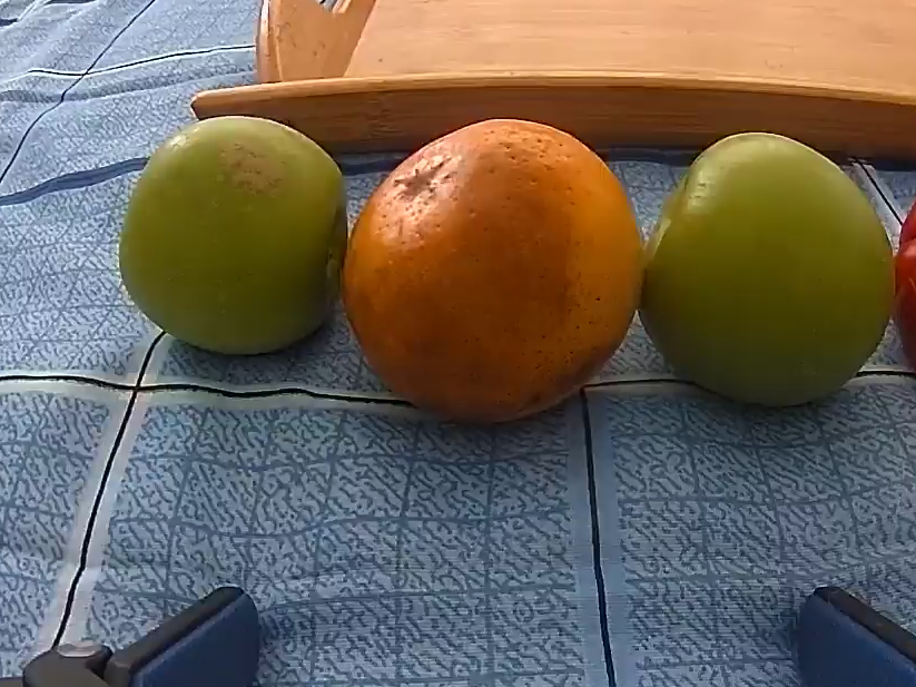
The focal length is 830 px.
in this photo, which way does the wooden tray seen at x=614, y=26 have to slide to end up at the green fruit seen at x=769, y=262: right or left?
right
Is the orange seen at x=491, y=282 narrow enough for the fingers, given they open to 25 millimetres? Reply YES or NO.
NO.
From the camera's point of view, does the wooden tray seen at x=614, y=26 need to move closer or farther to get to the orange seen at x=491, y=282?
closer
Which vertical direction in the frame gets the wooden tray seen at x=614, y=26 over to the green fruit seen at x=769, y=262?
down
